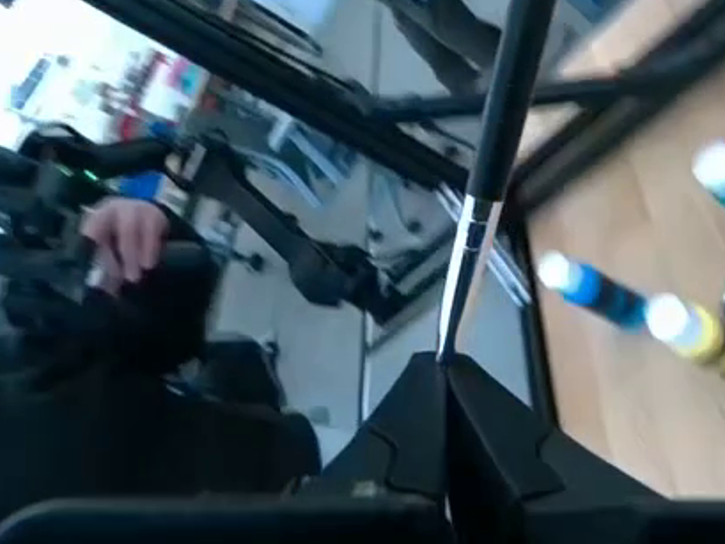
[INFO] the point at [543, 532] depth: 5 centimetres.
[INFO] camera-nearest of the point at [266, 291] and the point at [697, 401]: The point at [697, 401].
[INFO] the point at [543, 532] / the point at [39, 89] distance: 448 centimetres.
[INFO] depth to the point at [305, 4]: 514 centimetres.
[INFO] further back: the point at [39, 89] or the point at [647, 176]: The point at [39, 89].
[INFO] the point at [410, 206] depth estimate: 284 centimetres.
